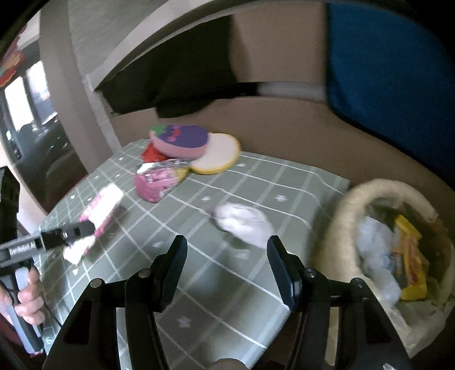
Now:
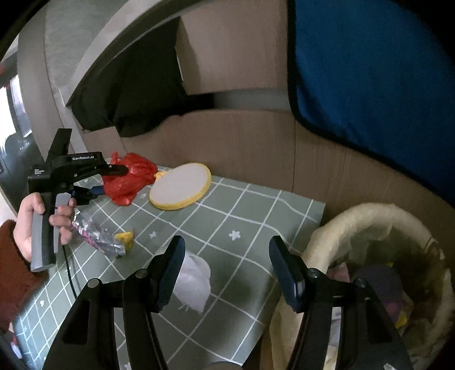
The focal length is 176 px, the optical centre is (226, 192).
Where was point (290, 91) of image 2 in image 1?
[325, 86]
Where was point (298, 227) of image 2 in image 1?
[328, 196]
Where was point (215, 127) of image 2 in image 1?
[260, 110]
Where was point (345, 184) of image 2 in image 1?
[365, 163]
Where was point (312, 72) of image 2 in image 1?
[342, 73]
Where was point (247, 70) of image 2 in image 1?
[291, 66]
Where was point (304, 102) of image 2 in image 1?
[335, 95]
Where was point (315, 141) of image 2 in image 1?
[343, 126]
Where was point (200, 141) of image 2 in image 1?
[244, 122]
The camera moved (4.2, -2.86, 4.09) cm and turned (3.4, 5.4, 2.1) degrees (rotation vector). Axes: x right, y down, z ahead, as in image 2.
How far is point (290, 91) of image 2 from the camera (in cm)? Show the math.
In image 1: (325, 86)
Lens distortion: too large to triangulate
Depth by eye: about 14.9 cm
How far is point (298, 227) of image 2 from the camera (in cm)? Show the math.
In image 1: (328, 196)
Lens distortion: too large to triangulate
Depth by eye: about 20.5 cm
